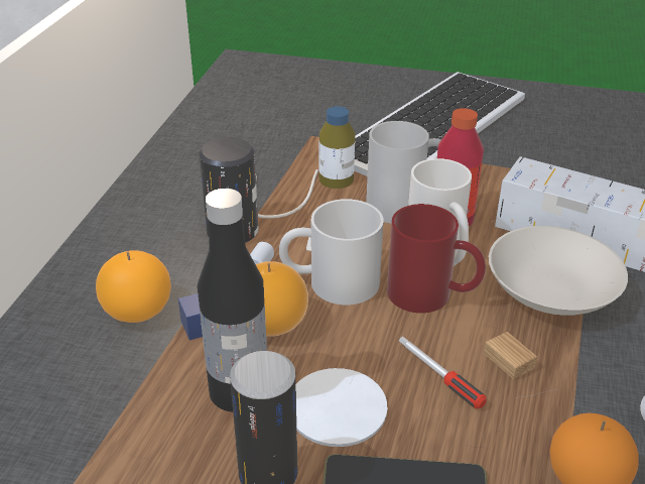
As the crow flies, the bottle at <337, 149> to the can at <233, 172> is 189mm.
From the lens, the can at <233, 172> is about 944mm away.
From the lens, the surface at <407, 107> is about 1277mm away.
Looking through the camera, the mug at <394, 163> is about 998mm away.
The range from the camera to the bottle at <337, 149> is 1080mm.
Between the surface at <329, 263> and the surface at <605, 417>, the nearer to the camera turns out to be the surface at <605, 417>.
